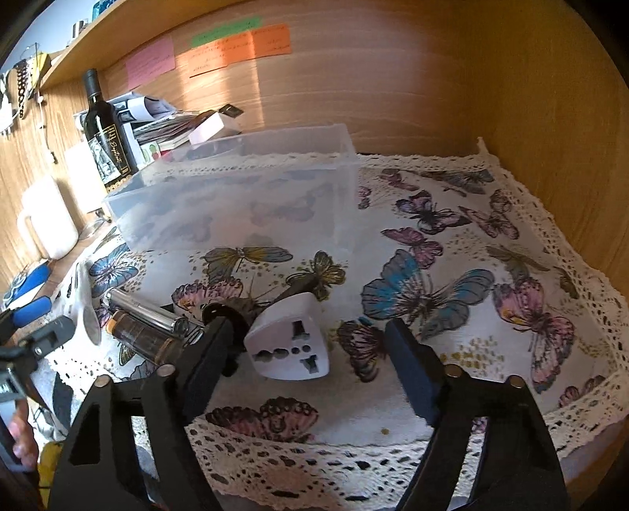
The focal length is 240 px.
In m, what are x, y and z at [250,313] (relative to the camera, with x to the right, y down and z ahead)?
(-0.032, 0.030, 0.131)

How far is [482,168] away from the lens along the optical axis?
0.906 feet

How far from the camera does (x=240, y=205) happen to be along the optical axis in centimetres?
18.1

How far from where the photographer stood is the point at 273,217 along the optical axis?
18.7 centimetres

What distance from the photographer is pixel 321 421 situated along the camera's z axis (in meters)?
0.096

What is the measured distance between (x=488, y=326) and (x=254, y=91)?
1.527 feet

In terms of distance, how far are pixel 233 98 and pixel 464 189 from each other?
414 mm

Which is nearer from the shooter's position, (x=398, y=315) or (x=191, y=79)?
(x=398, y=315)

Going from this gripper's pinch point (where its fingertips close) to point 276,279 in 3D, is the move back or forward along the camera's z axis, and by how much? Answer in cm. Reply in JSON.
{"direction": "forward", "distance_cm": 4.7}

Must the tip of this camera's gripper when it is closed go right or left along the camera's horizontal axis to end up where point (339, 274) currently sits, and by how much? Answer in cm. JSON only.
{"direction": "right", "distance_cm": 2.1}

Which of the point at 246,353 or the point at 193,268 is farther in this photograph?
the point at 193,268

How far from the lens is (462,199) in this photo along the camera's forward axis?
0.787 feet

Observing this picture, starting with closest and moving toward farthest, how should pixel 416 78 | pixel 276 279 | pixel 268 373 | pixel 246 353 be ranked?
pixel 268 373 → pixel 246 353 → pixel 276 279 → pixel 416 78

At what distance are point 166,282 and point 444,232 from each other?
0.840ft

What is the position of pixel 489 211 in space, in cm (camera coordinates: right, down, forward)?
(21.0, -5.7, 22.1)

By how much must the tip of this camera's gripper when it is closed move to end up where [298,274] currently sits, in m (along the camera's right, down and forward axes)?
(-0.009, -0.026, 0.049)

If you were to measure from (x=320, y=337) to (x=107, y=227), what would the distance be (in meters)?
0.441

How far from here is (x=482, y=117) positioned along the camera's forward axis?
0.843ft

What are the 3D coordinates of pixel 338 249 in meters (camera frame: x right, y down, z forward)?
(0.024, -0.009, 0.197)

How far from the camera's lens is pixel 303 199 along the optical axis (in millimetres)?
172

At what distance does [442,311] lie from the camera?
12.2cm

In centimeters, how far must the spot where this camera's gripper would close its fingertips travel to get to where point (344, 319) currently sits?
2.7

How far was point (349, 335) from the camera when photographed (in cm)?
13.7

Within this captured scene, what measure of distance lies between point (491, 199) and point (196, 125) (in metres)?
0.465

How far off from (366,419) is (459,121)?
1.504 ft

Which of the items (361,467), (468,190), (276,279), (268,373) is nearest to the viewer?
(361,467)

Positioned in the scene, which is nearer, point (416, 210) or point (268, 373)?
point (268, 373)
